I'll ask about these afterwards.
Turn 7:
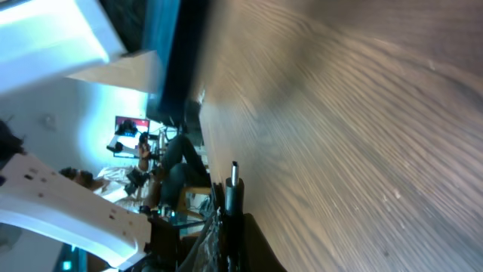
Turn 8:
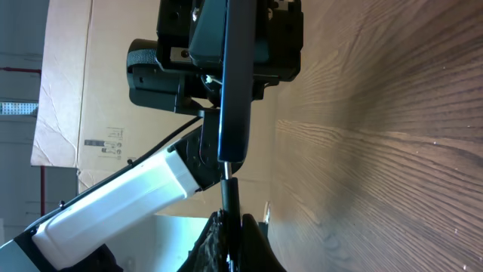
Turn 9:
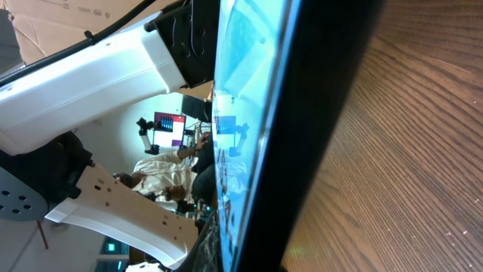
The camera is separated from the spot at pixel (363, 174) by 9.9 inches.
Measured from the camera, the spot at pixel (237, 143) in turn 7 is 19.0 inches away.
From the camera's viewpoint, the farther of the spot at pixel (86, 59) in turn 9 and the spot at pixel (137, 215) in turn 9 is the spot at pixel (137, 215) in turn 9.
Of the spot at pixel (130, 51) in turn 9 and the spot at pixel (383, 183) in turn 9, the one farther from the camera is the spot at pixel (383, 183) in turn 9.
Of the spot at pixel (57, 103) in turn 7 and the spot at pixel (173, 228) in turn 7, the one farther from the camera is the spot at pixel (57, 103) in turn 7.
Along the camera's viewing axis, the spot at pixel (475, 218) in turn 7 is 5.0 inches out.
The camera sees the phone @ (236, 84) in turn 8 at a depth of 2.4 inches.
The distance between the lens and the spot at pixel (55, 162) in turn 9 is 10.3 inches.
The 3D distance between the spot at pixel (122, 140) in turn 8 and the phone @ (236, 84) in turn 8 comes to 30.0 inches.
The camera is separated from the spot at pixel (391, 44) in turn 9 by 9.4 inches.
